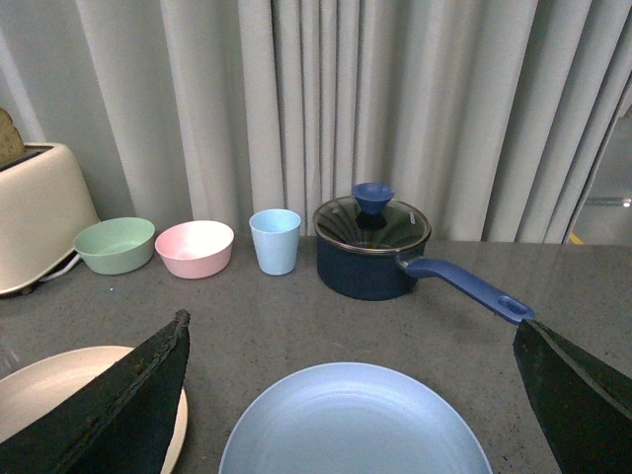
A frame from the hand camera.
**Question:** What's the remaining forward stroke to the light blue plate @ (355, 426)? (in centimetres) Answer in JSON.
**Answer:** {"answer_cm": 16.1}

**Question:** How far do the fingertips need to slide left or right to match up with the light blue plate @ (355, 426)? (in centimetres) Answer in JSON. Use signs: + is right.
**Answer:** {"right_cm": 2.9}

**Question:** up or down, gripper frame, gripper line to the light blue plate @ (355, 426), how far
(in centimetres) Answer in JSON. Count up as positive.
**Answer:** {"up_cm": -27.2}

